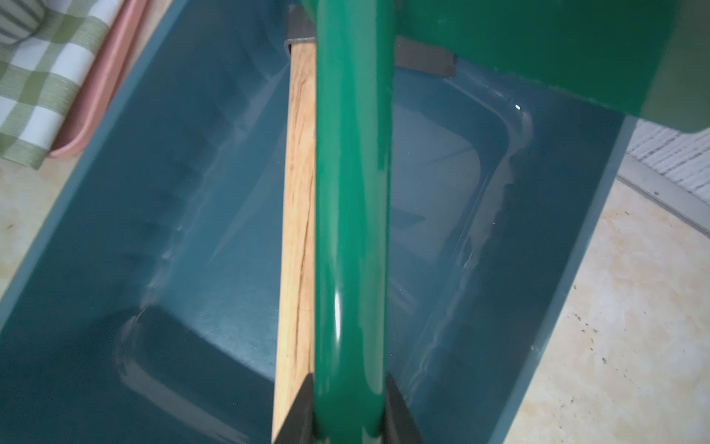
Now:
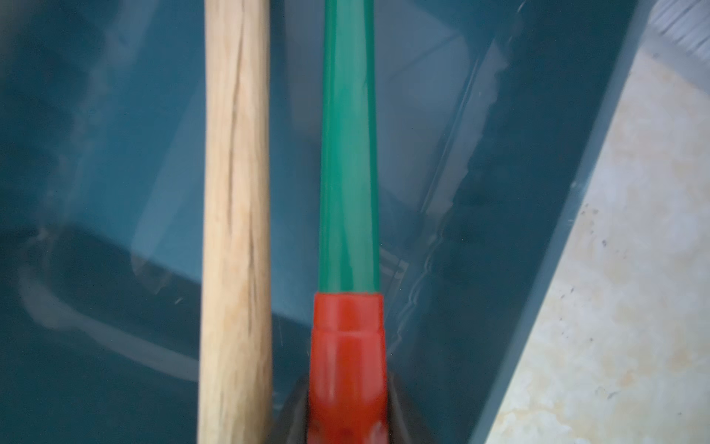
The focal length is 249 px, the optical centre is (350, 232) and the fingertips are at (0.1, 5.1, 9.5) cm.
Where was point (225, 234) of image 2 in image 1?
[292, 367]
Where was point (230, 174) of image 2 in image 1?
[297, 323]
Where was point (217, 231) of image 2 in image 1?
[286, 364]
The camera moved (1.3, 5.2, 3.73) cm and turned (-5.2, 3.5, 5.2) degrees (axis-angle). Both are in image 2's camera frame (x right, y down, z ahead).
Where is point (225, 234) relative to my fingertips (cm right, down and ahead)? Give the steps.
Same point in image 1: (292, 367)
Lens distortion: small, but non-square pixels can throw off triangulation
Depth ≈ 8.2 cm
Right of the camera = (x - centre x) · depth / focal length = (225 - 350) · 8.2 / 249 = -4.1 cm
Down from the camera = (y - centre y) · depth / focal length = (234 - 232) · 8.2 / 249 = 0.1 cm
From the fingertips = (right, down, depth) - fingertips = (-4.1, 0.1, 8.2) - (0.1, 5.1, 9.5) = (-4.2, -5.0, -1.3) cm
If I closed now, would that point be between the fingertips? no
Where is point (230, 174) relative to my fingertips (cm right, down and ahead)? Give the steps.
Same point in image 1: (297, 323)
Lens distortion: small, but non-square pixels can throw off triangulation
Depth ≈ 8.4 cm
Right of the camera ≈ -4.1 cm
Down from the camera ≈ -1.8 cm
From the fingertips = (right, down, depth) - fingertips = (-4.1, -1.8, 8.4) - (0.1, 5.1, 9.5) = (-4.2, -6.9, -1.1) cm
If I closed now, would that point be between the fingertips? no
